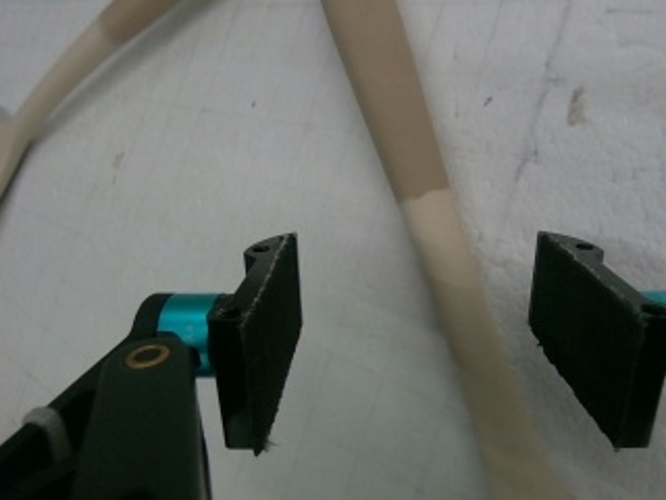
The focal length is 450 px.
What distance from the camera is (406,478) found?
0.123 metres

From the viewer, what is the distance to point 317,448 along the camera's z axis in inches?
5.50

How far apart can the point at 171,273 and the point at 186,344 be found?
0.117 meters

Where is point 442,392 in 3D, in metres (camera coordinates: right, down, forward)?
(0.030, 0.039, 0.122)

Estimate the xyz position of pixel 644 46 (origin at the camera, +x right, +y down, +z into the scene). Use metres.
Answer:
(0.081, -0.053, 0.110)

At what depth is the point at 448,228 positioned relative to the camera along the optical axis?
0.423ft

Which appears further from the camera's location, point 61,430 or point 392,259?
point 392,259

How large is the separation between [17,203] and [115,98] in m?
0.090

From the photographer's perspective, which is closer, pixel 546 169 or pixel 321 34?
pixel 546 169

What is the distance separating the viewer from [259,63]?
0.607 ft

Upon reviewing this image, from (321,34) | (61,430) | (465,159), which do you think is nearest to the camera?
(61,430)

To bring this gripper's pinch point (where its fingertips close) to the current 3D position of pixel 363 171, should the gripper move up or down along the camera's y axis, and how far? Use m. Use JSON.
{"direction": "up", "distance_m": 0.032}

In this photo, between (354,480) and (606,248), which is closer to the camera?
(606,248)

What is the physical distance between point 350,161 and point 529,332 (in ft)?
0.257

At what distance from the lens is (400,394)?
12.9 cm

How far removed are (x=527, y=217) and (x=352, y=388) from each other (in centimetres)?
7.1

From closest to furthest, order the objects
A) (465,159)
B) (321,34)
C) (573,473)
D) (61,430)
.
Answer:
(61,430) < (573,473) < (465,159) < (321,34)

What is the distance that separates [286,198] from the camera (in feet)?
0.540

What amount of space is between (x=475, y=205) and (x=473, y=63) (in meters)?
0.045

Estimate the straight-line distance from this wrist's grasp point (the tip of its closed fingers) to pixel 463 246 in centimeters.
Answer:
2.5

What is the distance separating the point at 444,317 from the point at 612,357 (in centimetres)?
5.9

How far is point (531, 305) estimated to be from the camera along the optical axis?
0.109 metres

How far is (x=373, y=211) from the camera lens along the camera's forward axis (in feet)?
0.474

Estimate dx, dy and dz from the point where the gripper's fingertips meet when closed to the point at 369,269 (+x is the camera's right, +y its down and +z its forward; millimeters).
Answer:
(-7, 0, 30)

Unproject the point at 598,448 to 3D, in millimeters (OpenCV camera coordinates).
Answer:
(62, 47, 101)

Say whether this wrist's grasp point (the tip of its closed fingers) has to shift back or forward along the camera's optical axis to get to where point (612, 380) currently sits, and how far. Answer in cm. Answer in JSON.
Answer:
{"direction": "back", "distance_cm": 4.3}

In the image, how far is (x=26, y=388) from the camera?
23.0 cm
